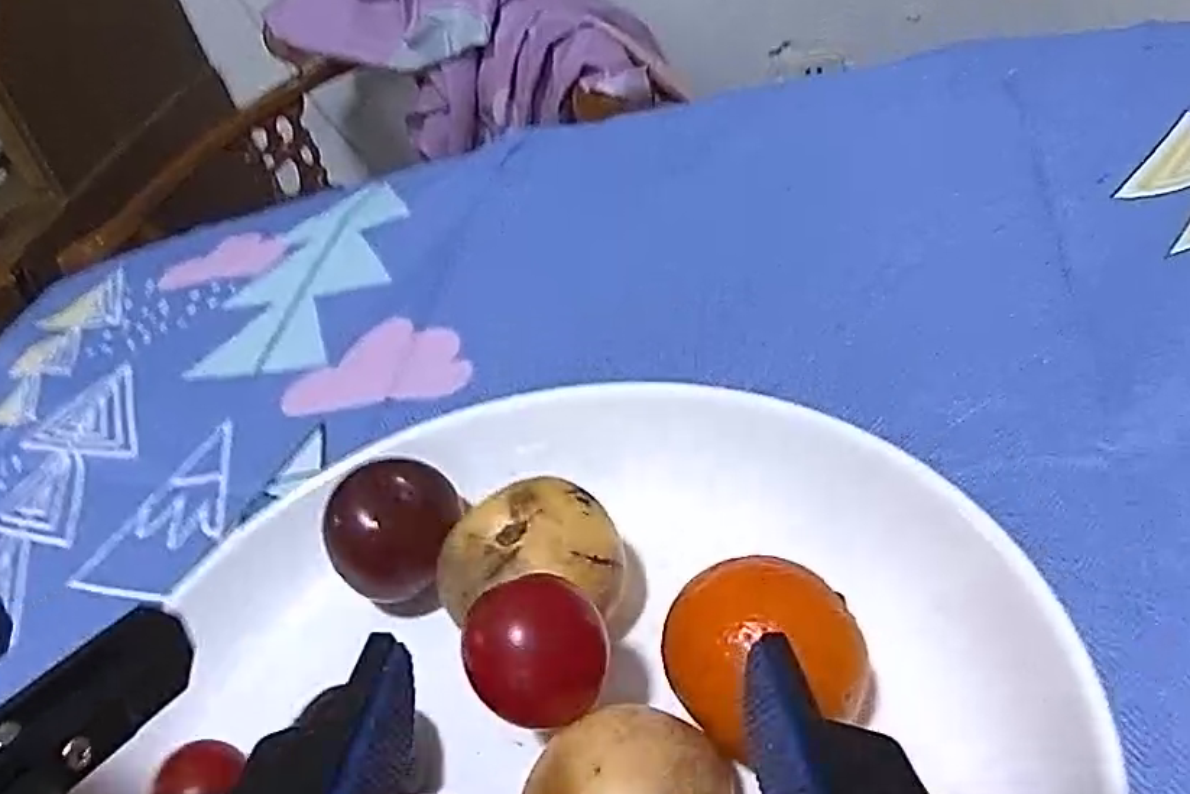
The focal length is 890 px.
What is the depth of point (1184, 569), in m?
0.19
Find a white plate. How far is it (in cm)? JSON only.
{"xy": [991, 694], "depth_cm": 16.8}
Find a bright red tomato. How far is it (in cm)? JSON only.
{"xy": [532, 635], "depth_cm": 17.8}
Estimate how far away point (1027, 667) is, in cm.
16.2
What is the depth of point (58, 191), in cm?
98.1
